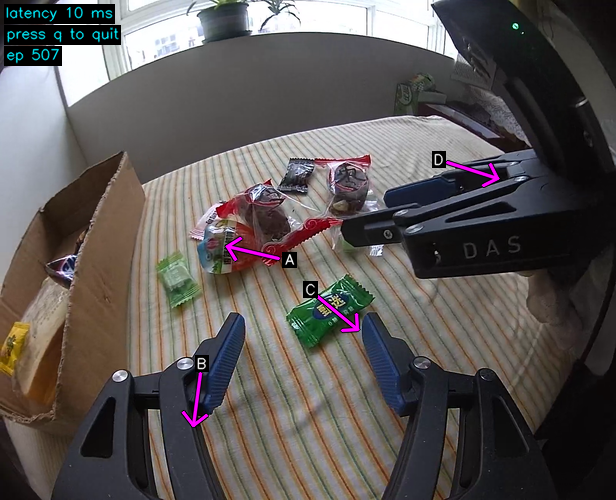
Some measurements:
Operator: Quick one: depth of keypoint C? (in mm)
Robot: About 123 mm.
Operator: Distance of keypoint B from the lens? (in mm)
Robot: About 45 mm.
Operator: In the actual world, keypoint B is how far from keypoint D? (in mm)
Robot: About 180 mm.
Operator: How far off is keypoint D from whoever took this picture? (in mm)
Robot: About 101 mm.
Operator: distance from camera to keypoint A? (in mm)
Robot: About 148 mm.
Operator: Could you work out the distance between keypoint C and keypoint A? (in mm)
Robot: About 95 mm.
